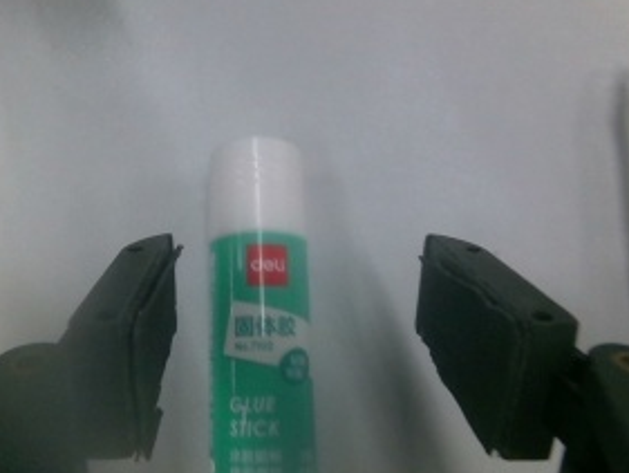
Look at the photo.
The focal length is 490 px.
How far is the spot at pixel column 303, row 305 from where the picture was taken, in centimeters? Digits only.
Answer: 11.7
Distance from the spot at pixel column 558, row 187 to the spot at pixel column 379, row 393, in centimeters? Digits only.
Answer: 7.8
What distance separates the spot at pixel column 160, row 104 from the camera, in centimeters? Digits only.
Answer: 15.5
